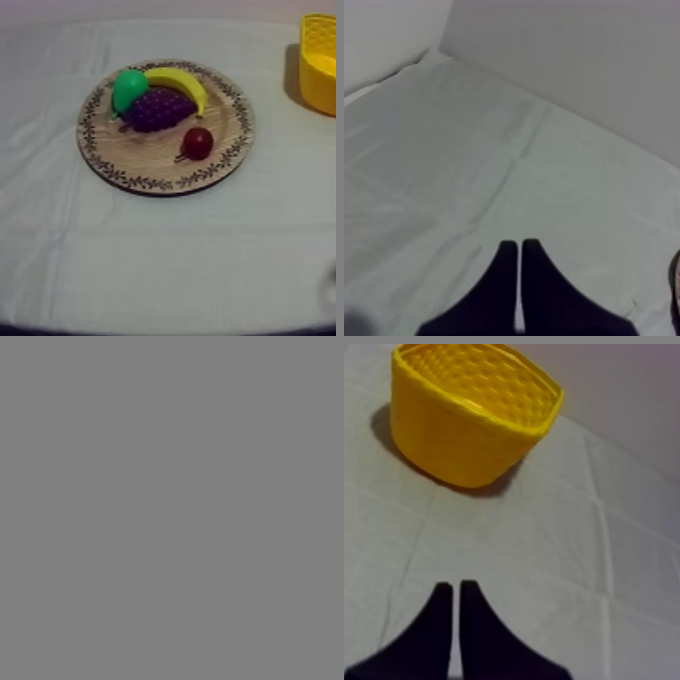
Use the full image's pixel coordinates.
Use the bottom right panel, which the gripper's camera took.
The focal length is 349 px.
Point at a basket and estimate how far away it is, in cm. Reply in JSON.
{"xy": [468, 414], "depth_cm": 29.3}
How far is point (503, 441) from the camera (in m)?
0.312
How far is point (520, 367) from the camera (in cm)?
44.4
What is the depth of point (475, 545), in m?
0.338
